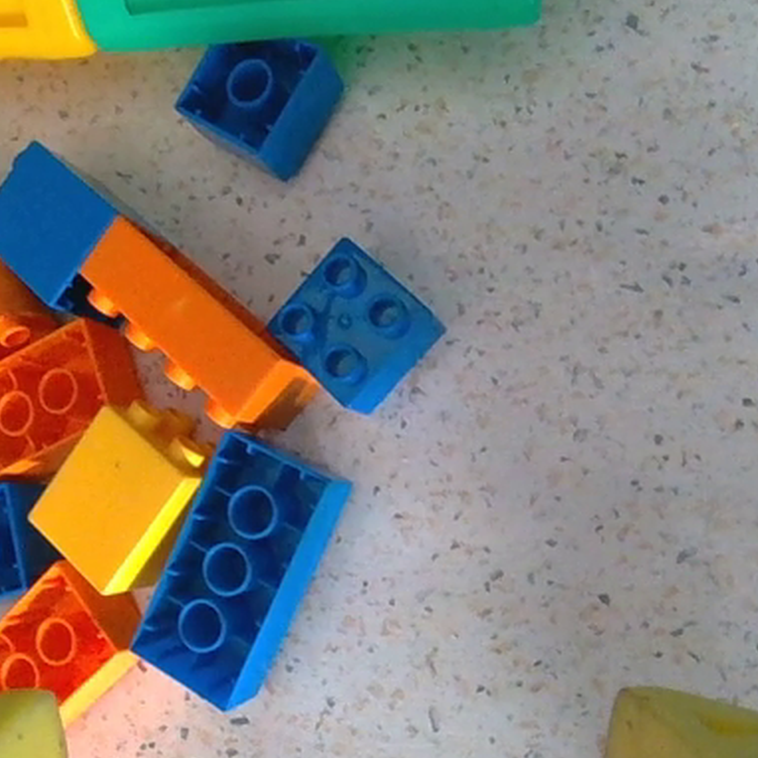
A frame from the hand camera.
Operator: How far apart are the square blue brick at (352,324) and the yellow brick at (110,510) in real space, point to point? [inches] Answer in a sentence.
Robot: It's about 3.0 in.
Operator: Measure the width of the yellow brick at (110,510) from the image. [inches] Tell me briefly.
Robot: Probably around 1.3 in.
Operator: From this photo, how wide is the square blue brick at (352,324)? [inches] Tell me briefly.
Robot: Looks like 1.3 in.
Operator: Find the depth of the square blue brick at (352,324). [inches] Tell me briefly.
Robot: 7.6 in or so.
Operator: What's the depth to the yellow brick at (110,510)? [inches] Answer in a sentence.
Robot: The depth is 7.8 in.
